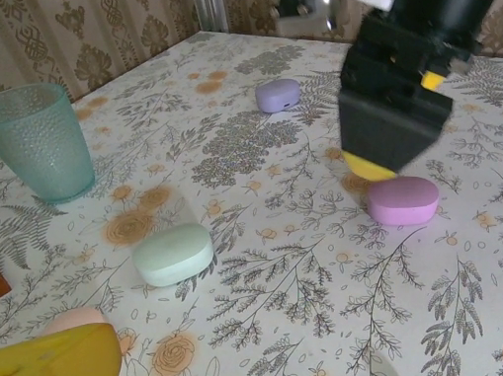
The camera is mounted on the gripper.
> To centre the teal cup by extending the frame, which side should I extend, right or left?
left
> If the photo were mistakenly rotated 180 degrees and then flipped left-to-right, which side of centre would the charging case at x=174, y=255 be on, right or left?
left
